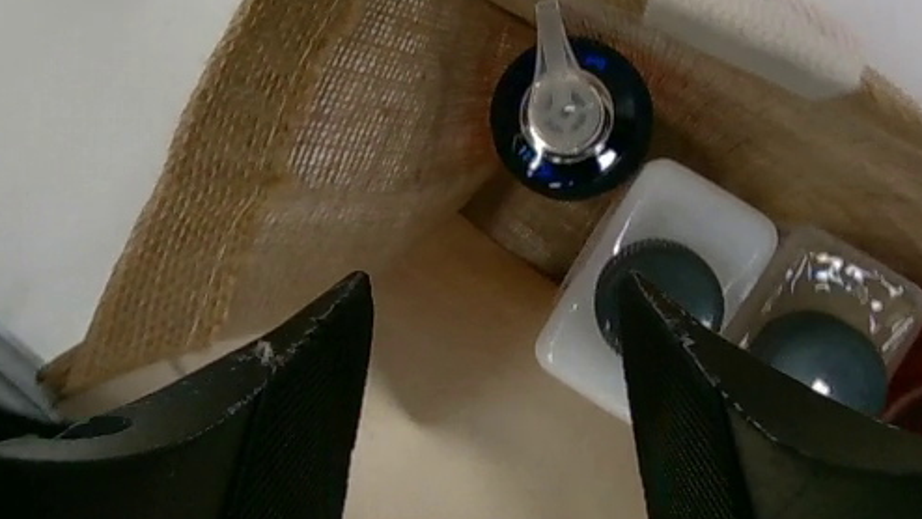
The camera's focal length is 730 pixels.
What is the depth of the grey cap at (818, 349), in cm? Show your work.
Physical size ≈ 3.4 cm
Edge pixels: (772, 324), (887, 388)
Size in the image = √((887 - 772)² + (388 - 324)²) = 132 px
Distance = focal length × physical size / size in the image = 730 × 3.4 / 132 = 18.8 cm
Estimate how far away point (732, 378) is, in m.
0.092
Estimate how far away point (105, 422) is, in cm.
7.6
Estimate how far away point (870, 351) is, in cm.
19.3
